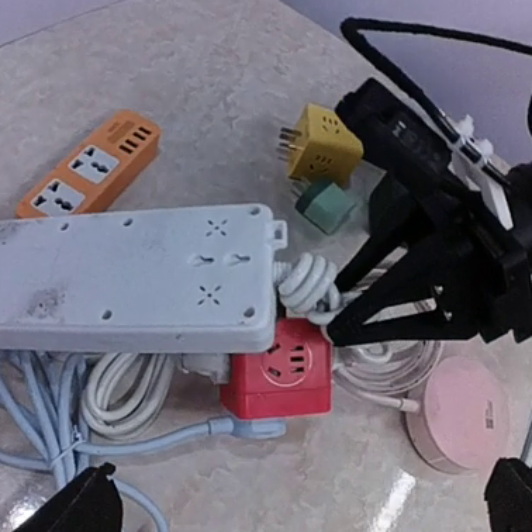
**Dragging both straight at the camera, does the red socket block near (283, 380) reach it after the yellow cube adapter?**
no

**With one ping from a sonar on the camera, would it pick up the echo off the yellow cube adapter before the one off the red socket block near (283, 380)?**
no

